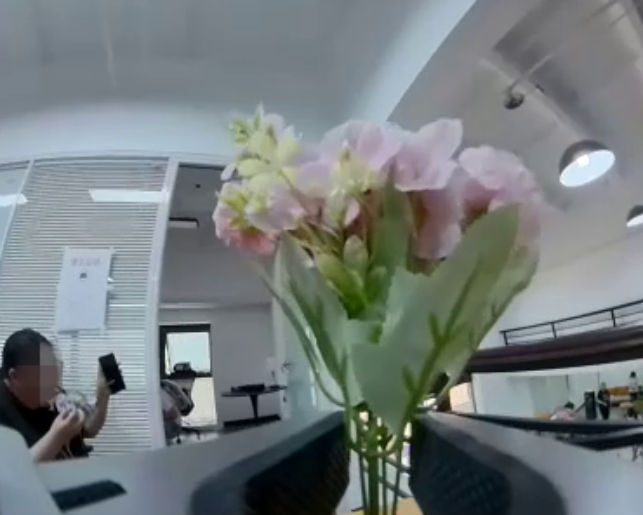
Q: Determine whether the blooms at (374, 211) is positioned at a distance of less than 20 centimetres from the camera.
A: Yes.
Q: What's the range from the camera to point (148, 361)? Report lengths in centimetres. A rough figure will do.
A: 123 centimetres.
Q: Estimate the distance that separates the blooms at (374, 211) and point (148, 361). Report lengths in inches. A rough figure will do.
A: 62 inches.
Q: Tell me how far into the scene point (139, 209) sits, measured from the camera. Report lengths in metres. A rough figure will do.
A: 1.51 metres.
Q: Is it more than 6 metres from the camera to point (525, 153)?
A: No.
